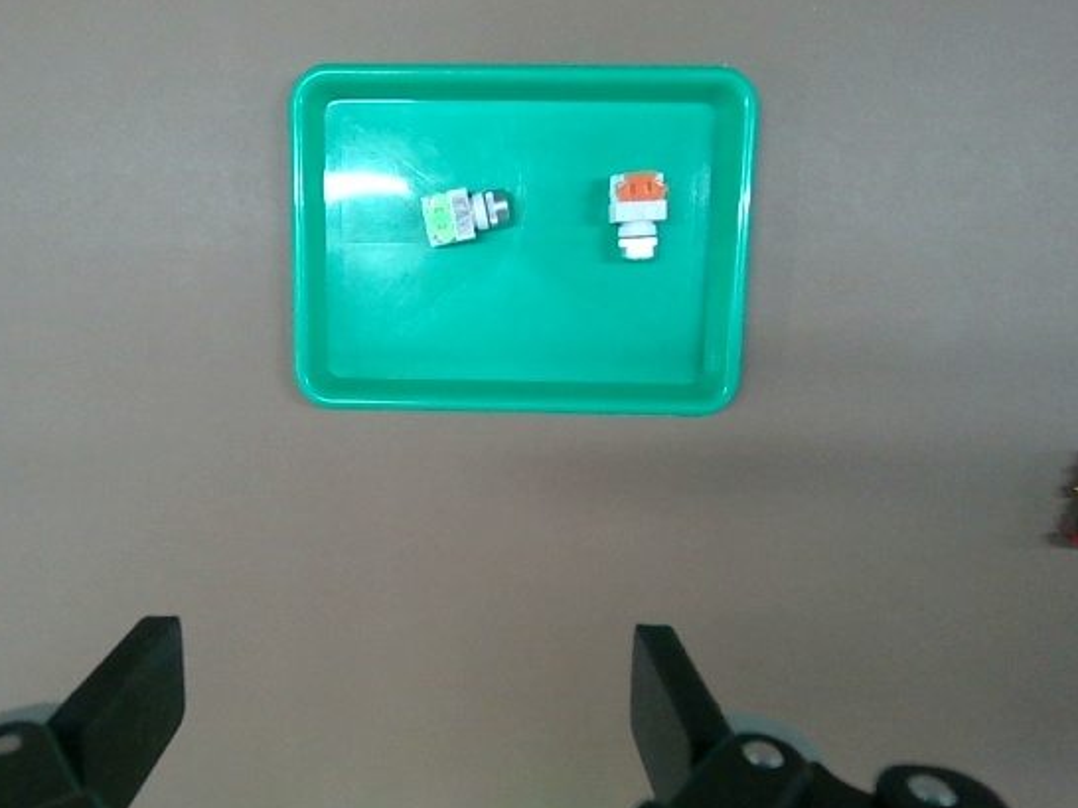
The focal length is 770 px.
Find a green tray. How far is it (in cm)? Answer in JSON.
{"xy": [526, 317], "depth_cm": 59.7}
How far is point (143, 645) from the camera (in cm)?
13.5
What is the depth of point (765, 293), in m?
0.589
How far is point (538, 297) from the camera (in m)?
0.594
